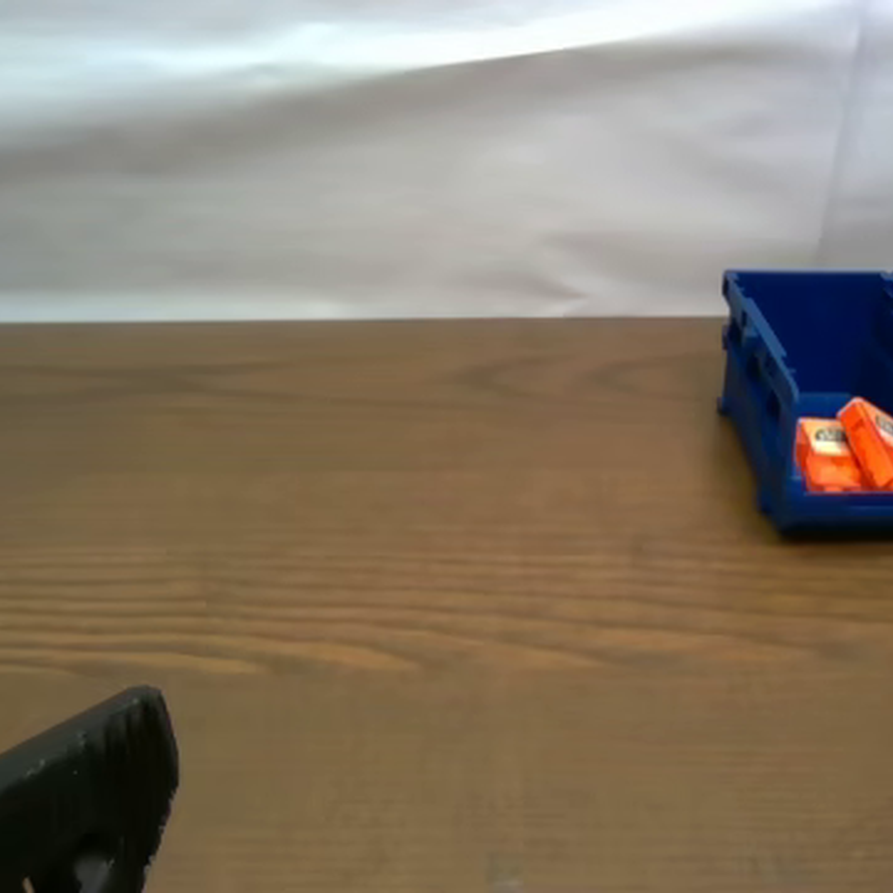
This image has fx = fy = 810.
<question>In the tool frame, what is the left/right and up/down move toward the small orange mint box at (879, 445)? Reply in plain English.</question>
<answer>To line the gripper up with the small orange mint box at (879, 445) in its own frame, it should move 14.6 cm to the right and 10.2 cm down.</answer>
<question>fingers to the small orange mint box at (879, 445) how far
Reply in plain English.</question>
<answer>The Euclidean distance from the gripper fingertips to the small orange mint box at (879, 445) is 34.4 cm.</answer>
